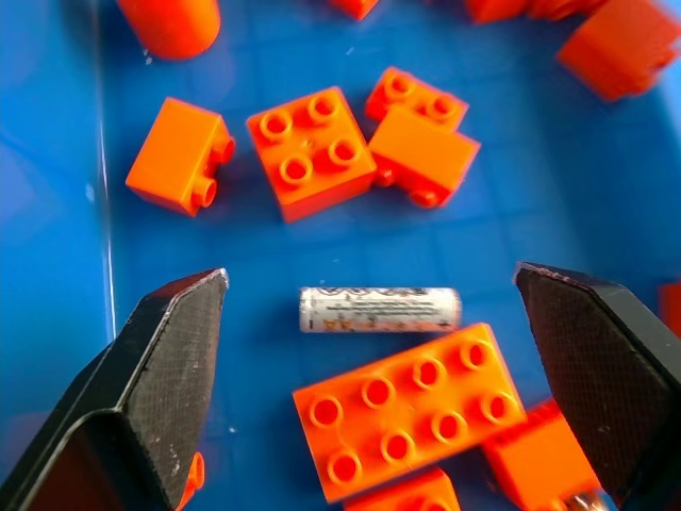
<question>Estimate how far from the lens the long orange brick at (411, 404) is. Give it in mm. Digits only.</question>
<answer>117</answer>
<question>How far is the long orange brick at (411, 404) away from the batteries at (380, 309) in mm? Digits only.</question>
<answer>28</answer>
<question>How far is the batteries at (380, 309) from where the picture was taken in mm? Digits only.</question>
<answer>121</answer>
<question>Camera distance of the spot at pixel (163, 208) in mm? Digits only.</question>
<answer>139</answer>
